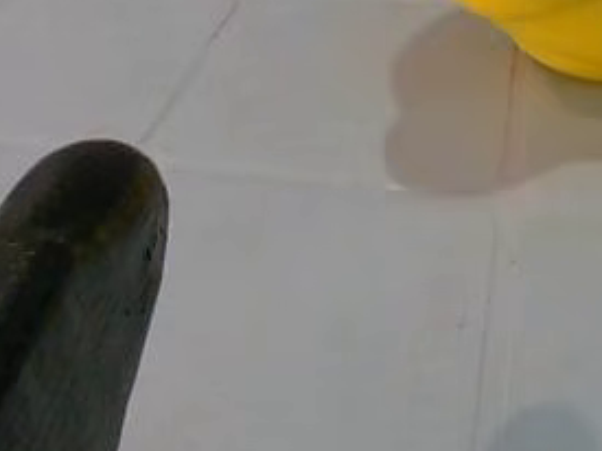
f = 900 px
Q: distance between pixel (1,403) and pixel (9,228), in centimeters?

2.2 cm.

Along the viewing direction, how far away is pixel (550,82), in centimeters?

26.9 cm.

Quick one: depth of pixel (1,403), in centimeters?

6.4 cm.

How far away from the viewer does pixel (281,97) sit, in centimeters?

28.7 cm.

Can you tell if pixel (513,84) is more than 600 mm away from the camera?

No.

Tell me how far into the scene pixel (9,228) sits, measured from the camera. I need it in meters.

0.082 m.

